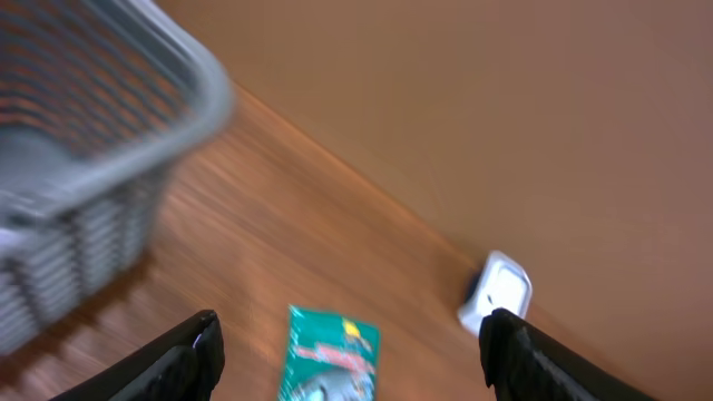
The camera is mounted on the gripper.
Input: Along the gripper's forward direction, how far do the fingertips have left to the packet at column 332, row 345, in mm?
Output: 281 millimetres
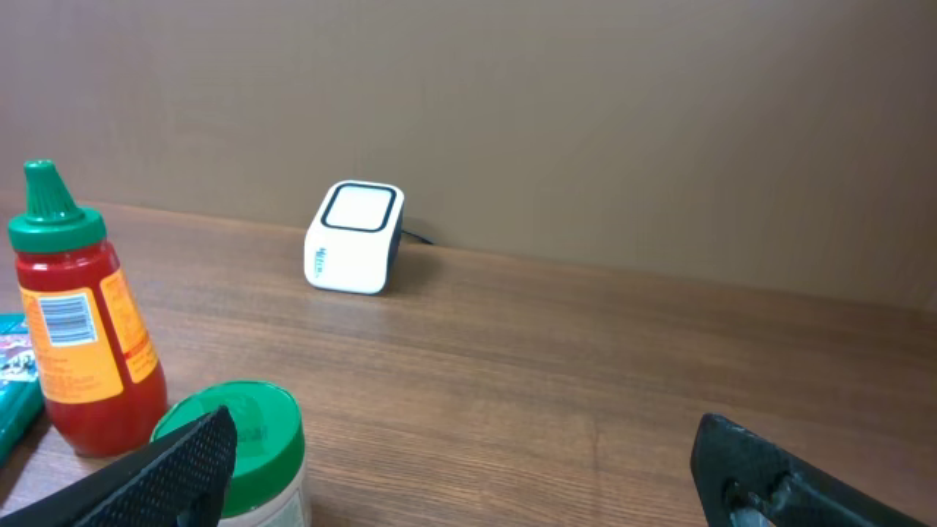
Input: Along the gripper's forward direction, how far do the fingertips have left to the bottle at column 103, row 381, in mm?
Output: 146 millimetres
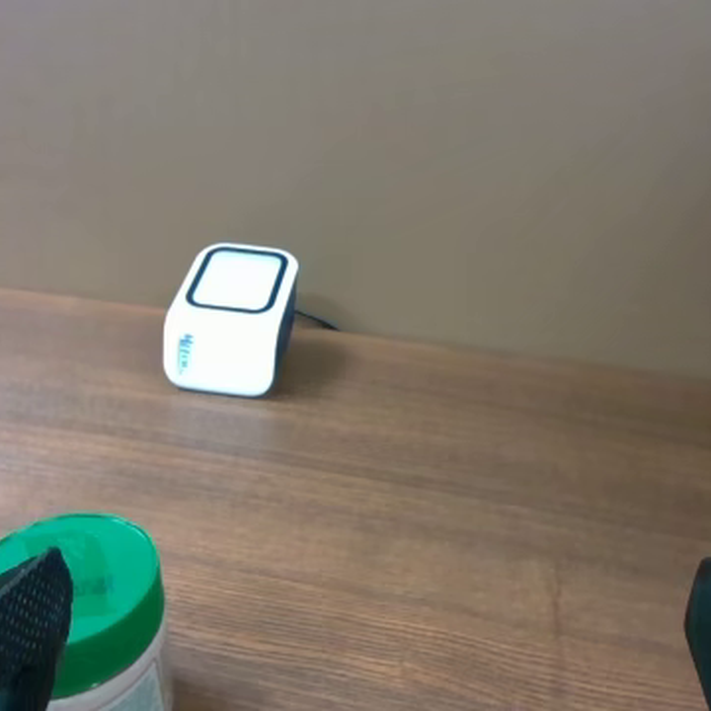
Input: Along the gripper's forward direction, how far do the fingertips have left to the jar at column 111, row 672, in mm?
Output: 69 millimetres
